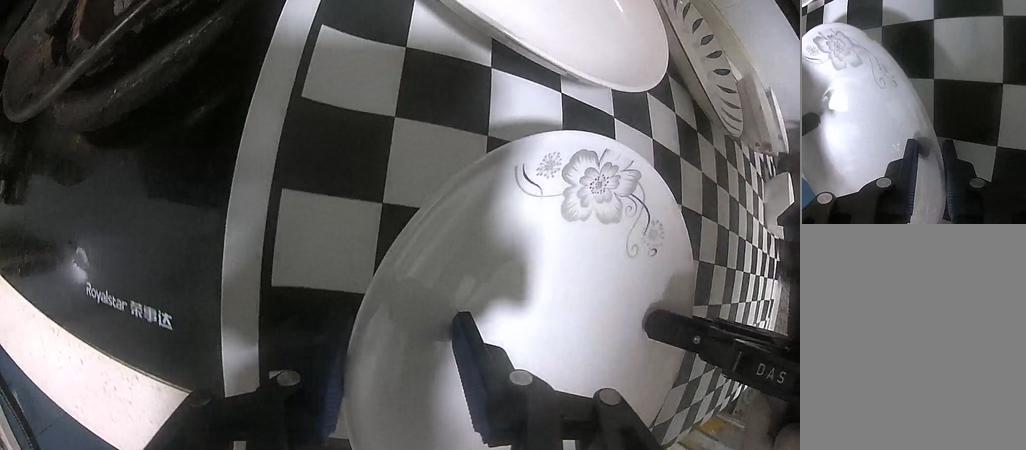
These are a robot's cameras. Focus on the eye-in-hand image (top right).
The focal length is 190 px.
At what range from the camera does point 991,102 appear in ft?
0.34

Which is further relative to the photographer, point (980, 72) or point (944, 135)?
point (944, 135)

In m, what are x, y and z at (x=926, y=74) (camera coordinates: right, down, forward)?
(0.008, -0.024, 0.123)

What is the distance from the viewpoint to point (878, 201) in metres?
0.07

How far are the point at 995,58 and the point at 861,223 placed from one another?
100 mm

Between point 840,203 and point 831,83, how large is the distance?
0.14m

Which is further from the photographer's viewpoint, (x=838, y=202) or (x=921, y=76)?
(x=921, y=76)

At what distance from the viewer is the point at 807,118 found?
192 mm

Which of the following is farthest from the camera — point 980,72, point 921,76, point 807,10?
point 807,10

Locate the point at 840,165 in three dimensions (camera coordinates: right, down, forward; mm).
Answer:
(-83, 60, 203)

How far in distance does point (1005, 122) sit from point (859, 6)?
0.462ft

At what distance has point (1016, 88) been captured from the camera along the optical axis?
94 millimetres

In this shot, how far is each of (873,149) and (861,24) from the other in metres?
0.11

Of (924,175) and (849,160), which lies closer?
(924,175)

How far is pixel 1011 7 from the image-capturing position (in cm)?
8.3

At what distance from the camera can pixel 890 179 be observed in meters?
0.08

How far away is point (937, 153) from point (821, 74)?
137 millimetres

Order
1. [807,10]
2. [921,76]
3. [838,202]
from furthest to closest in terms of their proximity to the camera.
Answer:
[807,10]
[921,76]
[838,202]

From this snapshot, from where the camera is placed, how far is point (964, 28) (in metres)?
0.10

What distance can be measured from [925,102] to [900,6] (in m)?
0.07

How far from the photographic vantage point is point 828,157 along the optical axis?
207 mm

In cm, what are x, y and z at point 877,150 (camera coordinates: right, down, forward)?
(-3.2, 3.3, 16.6)

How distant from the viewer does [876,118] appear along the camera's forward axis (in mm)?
156
